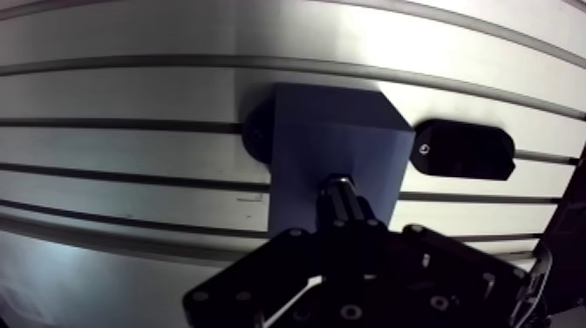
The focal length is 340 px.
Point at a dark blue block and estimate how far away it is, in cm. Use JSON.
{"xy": [344, 134], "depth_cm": 16.7}
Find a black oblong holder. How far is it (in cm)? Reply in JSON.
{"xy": [460, 149], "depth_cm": 21.5}
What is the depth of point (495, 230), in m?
0.293
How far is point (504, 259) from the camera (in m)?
0.307
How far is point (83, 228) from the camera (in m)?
0.298
